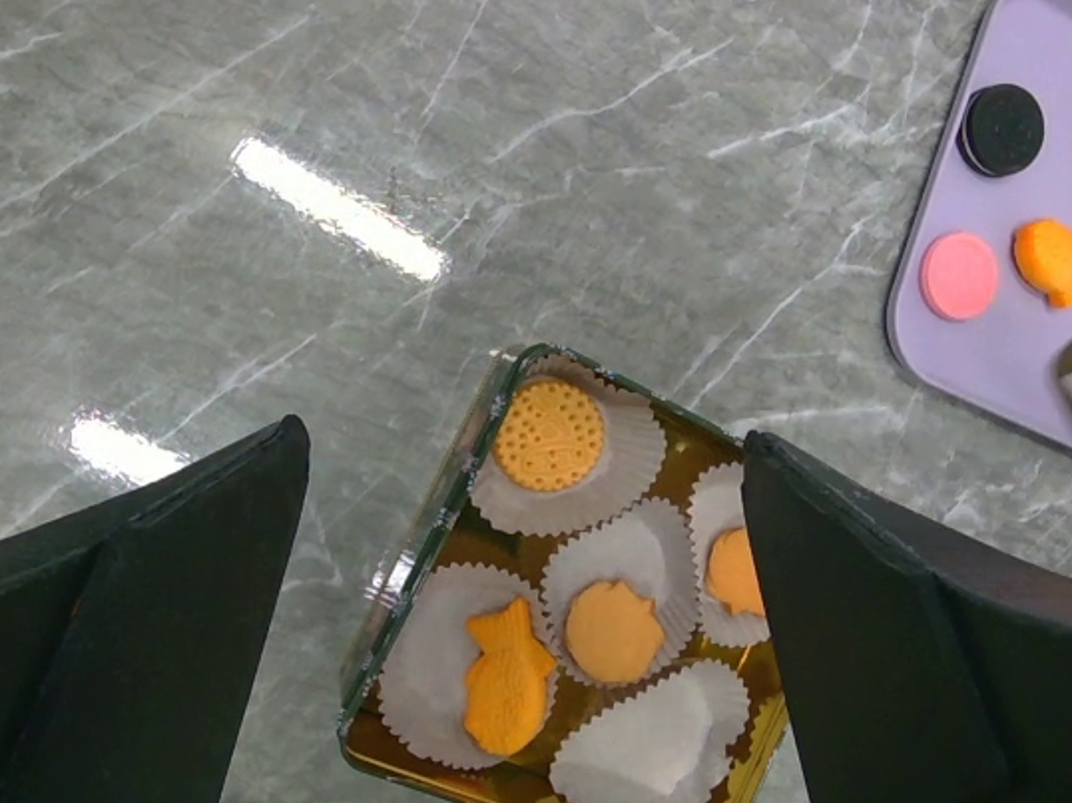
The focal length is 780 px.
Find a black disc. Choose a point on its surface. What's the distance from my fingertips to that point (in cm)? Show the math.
Where the fingertips would meet: pixel (522, 444), depth ≈ 14.9 cm
Black disc: pixel (1003, 128), depth ≈ 38.9 cm
Ahead = object depth - fingertip depth = 38.9 - 14.9 = 24.0 cm
Right of the fingertips ≈ 23.2 cm
Down from the fingertips ≈ -13.0 cm
Straight-line distance = √(ahead² + right² + down²) = √(24.0² + 23.2² + (-13.0)²) = 35.8 cm
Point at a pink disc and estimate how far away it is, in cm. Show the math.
Pixel: (959, 275)
Edge pixels: (959, 232), (959, 319)
Apparent size = 319 - 232 = 87 px
Actual size ≈ 4.4 cm
Depth = focal length × actual size / apparent size = 780 × 4.4 / 87 = 39.4 cm
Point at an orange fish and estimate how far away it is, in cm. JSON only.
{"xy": [1059, 260], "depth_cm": 39.3}
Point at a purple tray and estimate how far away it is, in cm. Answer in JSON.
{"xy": [1035, 48], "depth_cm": 40.8}
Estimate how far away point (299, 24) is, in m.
0.318
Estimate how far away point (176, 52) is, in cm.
30.7
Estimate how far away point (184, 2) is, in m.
0.307
